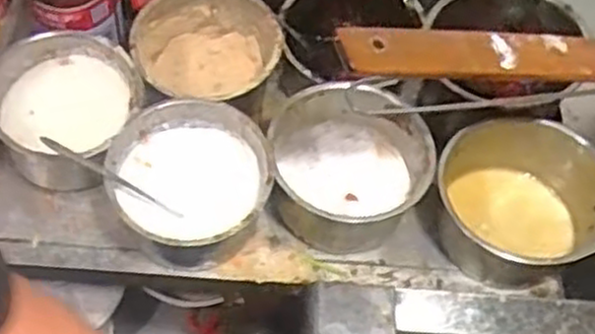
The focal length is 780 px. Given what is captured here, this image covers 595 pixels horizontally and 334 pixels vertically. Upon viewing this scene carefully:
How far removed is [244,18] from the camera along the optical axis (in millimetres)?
881

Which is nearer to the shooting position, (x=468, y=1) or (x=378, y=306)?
(x=378, y=306)

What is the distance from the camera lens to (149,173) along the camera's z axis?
0.775 m

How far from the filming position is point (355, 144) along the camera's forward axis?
850 millimetres

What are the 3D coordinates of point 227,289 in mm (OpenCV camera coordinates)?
(-71, 123, 780)

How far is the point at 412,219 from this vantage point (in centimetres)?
81.6

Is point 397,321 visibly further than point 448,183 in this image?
No

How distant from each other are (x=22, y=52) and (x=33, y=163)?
0.116 m

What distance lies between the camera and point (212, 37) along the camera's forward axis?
0.910m

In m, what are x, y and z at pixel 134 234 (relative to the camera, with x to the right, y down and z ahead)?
(-0.163, 0.068, 0.765)

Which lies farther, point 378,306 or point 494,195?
point 494,195

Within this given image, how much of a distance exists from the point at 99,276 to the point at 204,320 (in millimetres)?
376

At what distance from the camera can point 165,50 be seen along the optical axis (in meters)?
0.874

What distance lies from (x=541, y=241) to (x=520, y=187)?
0.061 meters

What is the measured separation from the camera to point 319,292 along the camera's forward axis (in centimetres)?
77.1

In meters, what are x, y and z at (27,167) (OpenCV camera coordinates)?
(-0.282, 0.000, 0.783)

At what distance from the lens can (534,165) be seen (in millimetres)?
806

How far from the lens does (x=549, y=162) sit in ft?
2.624

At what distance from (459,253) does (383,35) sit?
11.93 inches

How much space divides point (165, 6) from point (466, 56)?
1.280 ft

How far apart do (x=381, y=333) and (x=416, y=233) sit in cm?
12.2
